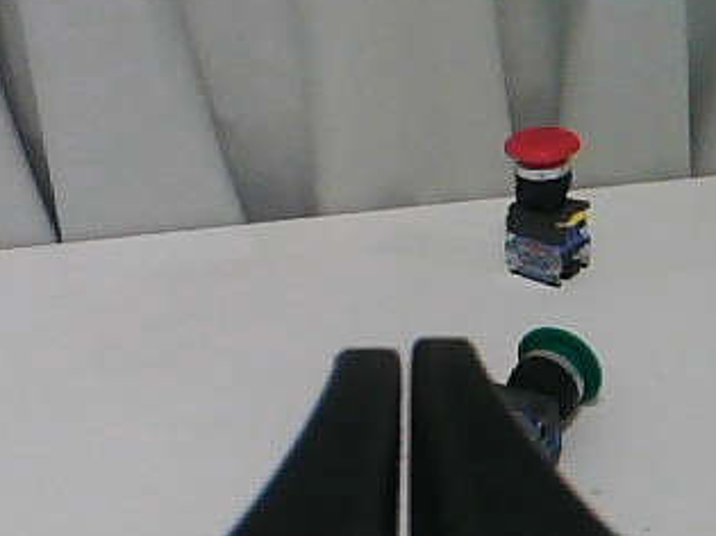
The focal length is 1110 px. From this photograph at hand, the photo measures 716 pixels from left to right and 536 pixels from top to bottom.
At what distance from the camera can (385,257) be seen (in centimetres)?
63.1

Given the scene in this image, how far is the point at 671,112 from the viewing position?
652 mm

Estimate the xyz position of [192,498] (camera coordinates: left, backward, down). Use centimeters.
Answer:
(6.7, -47.7, 9.3)

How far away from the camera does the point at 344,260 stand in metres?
0.635

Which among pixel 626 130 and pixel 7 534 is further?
pixel 626 130

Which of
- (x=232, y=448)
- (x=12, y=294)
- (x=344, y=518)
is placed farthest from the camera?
(x=12, y=294)

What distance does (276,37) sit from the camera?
2.121 feet

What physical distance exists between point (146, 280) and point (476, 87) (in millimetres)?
219

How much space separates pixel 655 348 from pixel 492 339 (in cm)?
7.8

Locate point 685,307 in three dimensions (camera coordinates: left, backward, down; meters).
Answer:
(-0.161, -0.545, 0.020)

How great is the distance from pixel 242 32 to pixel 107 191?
0.129 metres

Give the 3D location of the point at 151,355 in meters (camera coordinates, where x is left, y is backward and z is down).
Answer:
(0.103, -0.577, 0.043)

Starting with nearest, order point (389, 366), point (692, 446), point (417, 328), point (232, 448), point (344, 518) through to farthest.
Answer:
1. point (344, 518)
2. point (389, 366)
3. point (692, 446)
4. point (232, 448)
5. point (417, 328)

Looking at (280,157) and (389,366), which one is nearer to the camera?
(389,366)

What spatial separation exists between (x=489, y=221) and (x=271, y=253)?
0.129 m

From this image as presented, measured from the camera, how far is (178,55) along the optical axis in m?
0.642

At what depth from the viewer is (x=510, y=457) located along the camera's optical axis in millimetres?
92

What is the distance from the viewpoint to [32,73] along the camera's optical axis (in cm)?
64.6

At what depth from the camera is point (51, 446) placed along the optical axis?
1.721ft

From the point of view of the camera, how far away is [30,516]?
48.4 centimetres

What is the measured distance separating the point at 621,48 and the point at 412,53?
0.121 m

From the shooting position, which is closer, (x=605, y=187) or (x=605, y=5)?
(x=605, y=5)

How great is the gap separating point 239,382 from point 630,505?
0.198 m
